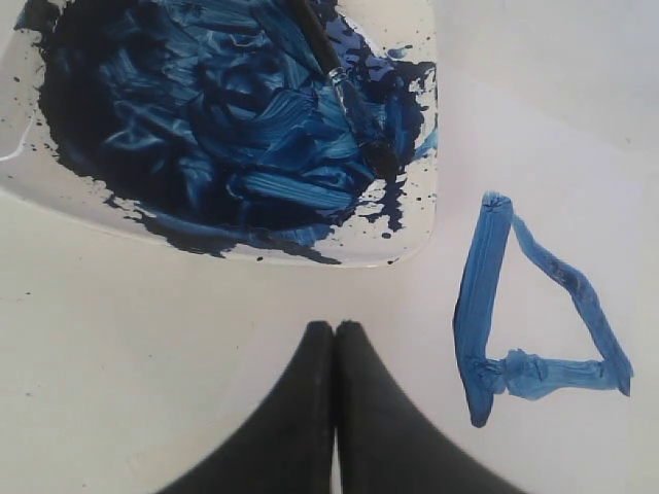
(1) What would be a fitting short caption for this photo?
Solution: Painting a blue triangle
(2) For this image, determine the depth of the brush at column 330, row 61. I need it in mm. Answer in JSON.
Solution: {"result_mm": 324}
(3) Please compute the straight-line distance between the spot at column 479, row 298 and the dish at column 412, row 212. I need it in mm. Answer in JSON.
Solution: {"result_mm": 65}
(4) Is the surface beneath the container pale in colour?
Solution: Yes, the surface is pale.
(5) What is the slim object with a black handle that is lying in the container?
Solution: A paintbrush
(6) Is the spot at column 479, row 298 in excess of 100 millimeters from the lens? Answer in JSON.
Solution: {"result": true}
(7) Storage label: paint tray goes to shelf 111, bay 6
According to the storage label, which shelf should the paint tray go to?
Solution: The paint tray should go to shelf 111.
